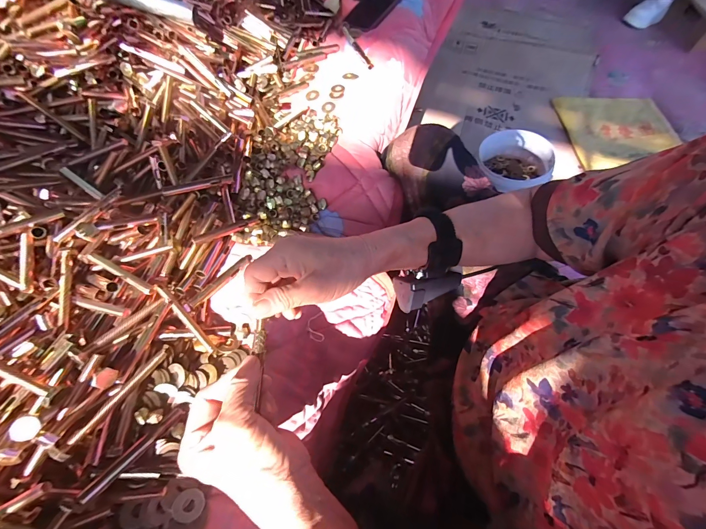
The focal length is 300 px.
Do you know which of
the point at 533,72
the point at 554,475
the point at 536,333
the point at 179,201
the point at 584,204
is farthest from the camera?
the point at 533,72

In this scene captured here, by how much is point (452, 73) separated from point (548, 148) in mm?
657

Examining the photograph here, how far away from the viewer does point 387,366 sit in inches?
26.13

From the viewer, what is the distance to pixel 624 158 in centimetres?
116.4

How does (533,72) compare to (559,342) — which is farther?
(533,72)

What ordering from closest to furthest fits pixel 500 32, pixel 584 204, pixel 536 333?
pixel 584 204 < pixel 536 333 < pixel 500 32

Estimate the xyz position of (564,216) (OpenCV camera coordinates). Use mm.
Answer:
(193, -44, 274)

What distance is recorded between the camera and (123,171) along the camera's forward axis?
386mm

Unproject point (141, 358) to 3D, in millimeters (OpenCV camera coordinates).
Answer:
(-218, 97, 309)

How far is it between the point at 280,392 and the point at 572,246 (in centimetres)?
31.5

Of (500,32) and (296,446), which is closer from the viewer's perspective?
(296,446)

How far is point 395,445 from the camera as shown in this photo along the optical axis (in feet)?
1.90

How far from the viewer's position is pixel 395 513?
0.871 feet

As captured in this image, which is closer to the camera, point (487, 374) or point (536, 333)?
point (536, 333)

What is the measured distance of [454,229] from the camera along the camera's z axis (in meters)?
0.30

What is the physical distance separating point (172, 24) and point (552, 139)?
1279 millimetres

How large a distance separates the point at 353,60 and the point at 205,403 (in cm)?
59.8

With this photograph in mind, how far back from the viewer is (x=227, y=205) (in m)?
0.39

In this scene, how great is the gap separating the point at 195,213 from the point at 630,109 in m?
1.70

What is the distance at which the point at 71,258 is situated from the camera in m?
0.34

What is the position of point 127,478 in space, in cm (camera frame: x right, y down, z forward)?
(-19.0, 18.1, 25.4)

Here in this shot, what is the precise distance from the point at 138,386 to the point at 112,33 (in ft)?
1.63

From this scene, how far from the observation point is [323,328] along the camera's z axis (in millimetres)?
339
